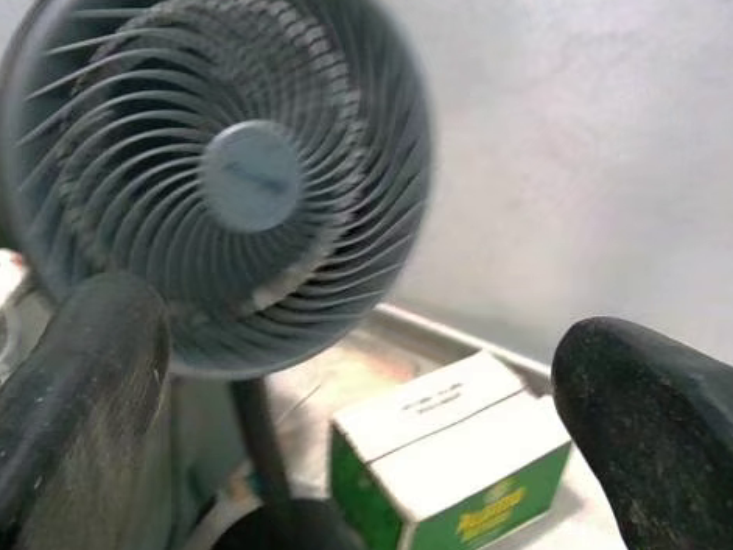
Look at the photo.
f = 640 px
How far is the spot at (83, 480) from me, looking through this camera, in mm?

65 mm

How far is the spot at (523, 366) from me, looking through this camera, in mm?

1083 mm

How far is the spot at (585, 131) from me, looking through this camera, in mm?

841 mm

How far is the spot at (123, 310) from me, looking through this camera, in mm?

84 mm

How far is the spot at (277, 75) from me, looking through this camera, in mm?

353 mm

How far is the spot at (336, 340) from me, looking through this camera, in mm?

412 mm

